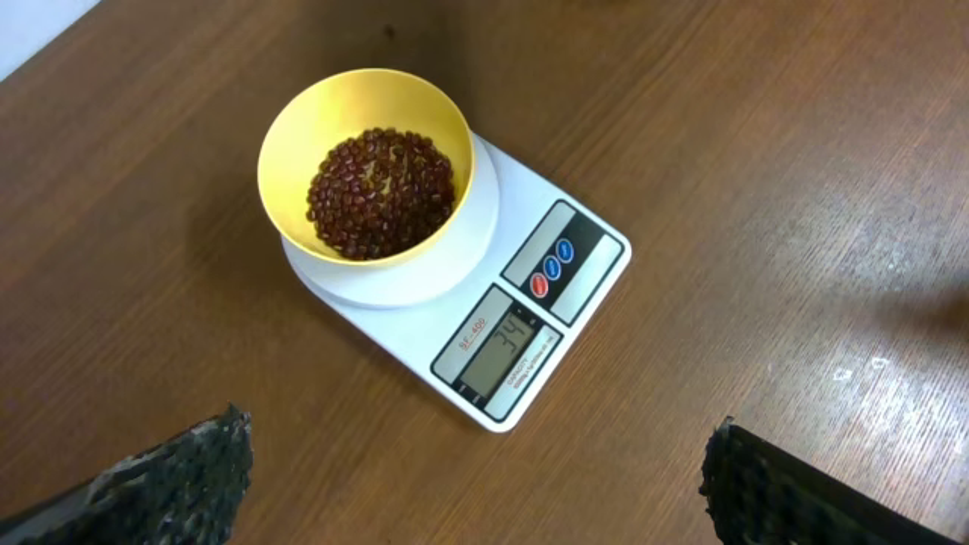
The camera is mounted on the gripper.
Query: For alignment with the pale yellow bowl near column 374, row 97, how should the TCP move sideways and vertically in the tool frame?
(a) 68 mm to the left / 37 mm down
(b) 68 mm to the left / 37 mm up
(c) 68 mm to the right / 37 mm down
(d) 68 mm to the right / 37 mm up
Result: (b)
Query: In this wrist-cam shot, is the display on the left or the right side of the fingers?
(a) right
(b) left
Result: (a)
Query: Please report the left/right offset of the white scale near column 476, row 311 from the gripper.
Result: 6 mm to the left
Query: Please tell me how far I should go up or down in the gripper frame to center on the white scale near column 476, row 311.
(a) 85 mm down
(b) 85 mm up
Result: (a)
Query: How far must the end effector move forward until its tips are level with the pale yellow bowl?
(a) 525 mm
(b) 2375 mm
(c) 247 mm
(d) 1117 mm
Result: (c)
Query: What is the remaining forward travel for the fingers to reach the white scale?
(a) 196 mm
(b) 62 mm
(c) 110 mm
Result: (a)
